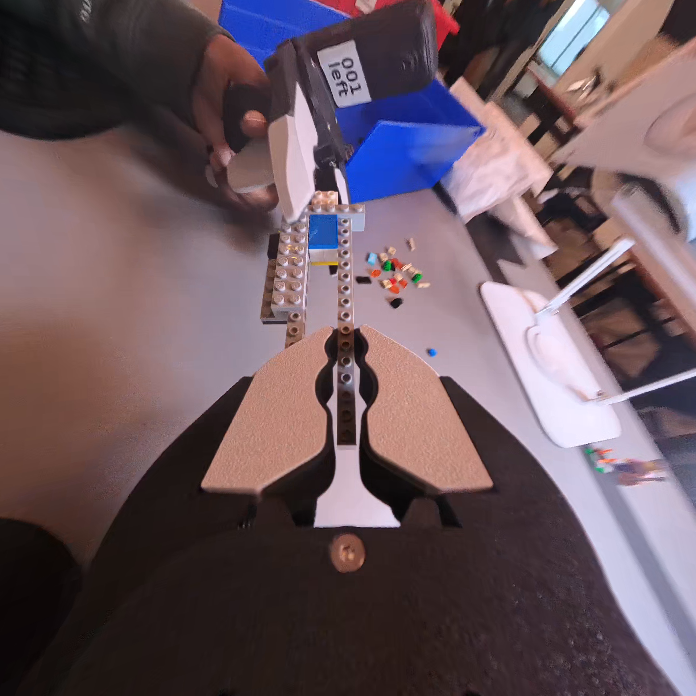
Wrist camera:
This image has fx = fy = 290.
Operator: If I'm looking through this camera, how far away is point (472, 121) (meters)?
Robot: Looks like 0.42 m.
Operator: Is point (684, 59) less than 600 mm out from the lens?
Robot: Yep.
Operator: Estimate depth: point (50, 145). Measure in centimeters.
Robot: Approximately 22 cm.
